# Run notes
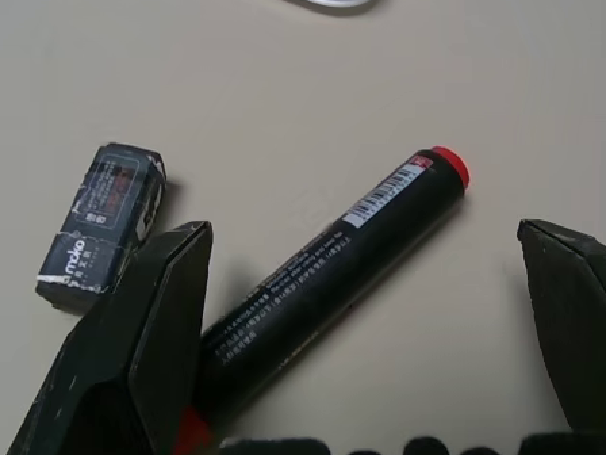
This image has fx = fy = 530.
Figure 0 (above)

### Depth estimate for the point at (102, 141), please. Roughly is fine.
The camera sees the point at (102, 141) at a depth of 154 millimeters.

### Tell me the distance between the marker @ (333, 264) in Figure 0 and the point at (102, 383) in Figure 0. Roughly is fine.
From the marker @ (333, 264) in Figure 0 to the point at (102, 383) in Figure 0 it is 65 millimeters.

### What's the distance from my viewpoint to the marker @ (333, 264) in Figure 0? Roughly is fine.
The marker @ (333, 264) in Figure 0 appears at a camera distance of 128 millimeters.

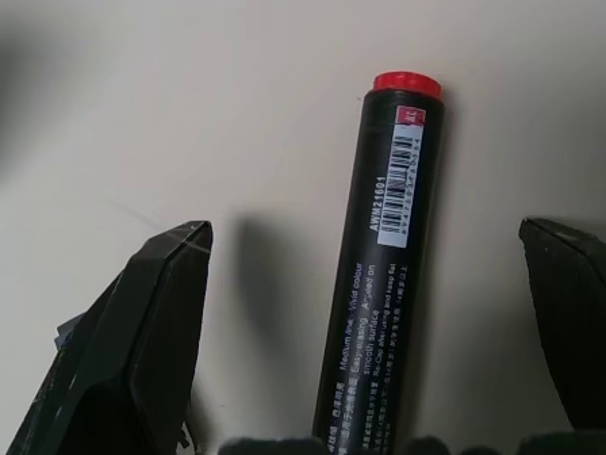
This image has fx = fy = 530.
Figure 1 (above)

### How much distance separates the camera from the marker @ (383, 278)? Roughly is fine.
The marker @ (383, 278) is at a depth of 111 millimeters.

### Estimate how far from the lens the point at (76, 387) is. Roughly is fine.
The camera is separated from the point at (76, 387) by 73 millimeters.

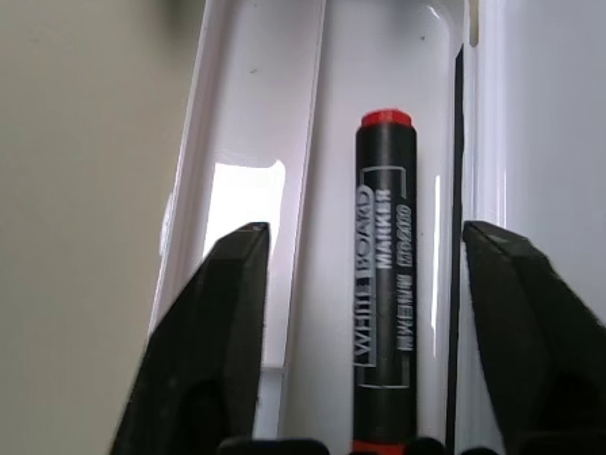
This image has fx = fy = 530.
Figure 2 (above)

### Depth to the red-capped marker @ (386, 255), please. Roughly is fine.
From the viewpoint of this photo, the red-capped marker @ (386, 255) is 147 millimeters away.

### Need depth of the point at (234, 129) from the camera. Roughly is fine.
From the viewpoint of this photo, the point at (234, 129) is 172 millimeters away.

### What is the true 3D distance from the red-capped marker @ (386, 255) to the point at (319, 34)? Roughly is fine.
The real-world distance between the red-capped marker @ (386, 255) and the point at (319, 34) is approximately 82 millimeters.

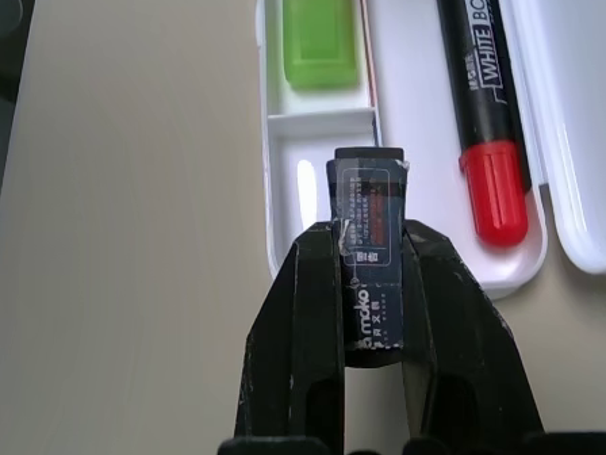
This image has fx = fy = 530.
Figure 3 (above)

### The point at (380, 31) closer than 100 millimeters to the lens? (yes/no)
no

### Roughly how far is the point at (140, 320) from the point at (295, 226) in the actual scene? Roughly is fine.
Straight-line distance, the point at (140, 320) to the point at (295, 226): 59 millimeters.

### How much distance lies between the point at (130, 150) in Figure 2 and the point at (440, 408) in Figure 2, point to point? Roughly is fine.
distance from the point at (130, 150) in Figure 2 to the point at (440, 408) in Figure 2 is roughly 125 millimeters

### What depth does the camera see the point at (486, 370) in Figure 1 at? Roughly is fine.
The point at (486, 370) in Figure 1 has a depth from the camera of 117 millimeters.

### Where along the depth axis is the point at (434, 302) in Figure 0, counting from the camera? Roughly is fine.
The depth at the point at (434, 302) in Figure 0 is 140 millimeters.

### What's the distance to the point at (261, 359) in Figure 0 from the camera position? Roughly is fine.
The range from the camera to the point at (261, 359) in Figure 0 is 121 millimeters.

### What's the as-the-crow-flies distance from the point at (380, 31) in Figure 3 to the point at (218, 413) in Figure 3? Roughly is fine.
The straight-line distance between the point at (380, 31) in Figure 3 and the point at (218, 413) in Figure 3 is 142 millimeters.

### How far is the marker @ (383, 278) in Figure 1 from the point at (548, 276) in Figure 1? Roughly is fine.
The Euclidean distance from the marker @ (383, 278) in Figure 1 to the point at (548, 276) in Figure 1 measures 33 millimeters.

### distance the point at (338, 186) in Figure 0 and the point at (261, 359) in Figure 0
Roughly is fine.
Measured in 3D, the distance from the point at (338, 186) in Figure 0 to the point at (261, 359) in Figure 0 is 56 millimeters.

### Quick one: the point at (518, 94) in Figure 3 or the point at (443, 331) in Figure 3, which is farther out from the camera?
Of the point at (443, 331) in Figure 3 and the point at (518, 94) in Figure 3, the more distant from the viewpoint is the point at (518, 94) in Figure 3.

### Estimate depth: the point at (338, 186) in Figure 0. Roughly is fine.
Looking through the camera, the point at (338, 186) in Figure 0 is about 153 millimeters away.

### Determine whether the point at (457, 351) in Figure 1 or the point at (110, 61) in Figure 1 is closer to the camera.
Of the point at (457, 351) in Figure 1 and the point at (110, 61) in Figure 1, the camera is closer to the point at (457, 351) in Figure 1.

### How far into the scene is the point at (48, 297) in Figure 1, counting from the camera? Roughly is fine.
Seen from the camera, the point at (48, 297) in Figure 1 lies at a depth of 141 millimeters.

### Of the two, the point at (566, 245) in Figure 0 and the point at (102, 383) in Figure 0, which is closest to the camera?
Comparing the point at (566, 245) in Figure 0 and the point at (102, 383) in Figure 0, the smaller distance from the camera belongs to the point at (102, 383) in Figure 0.

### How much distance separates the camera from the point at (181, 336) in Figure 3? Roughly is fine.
In camera coordinates, the point at (181, 336) in Figure 3 has a depth of 175 millimeters.

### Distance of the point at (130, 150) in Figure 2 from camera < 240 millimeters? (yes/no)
yes

